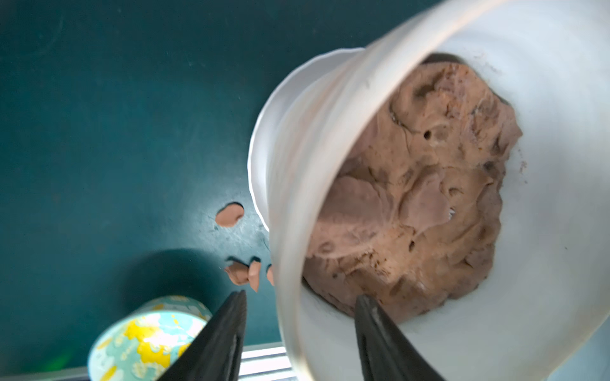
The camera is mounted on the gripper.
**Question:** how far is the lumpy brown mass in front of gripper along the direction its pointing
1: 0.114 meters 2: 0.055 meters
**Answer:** 2

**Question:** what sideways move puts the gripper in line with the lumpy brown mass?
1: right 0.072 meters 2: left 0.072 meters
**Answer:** 1

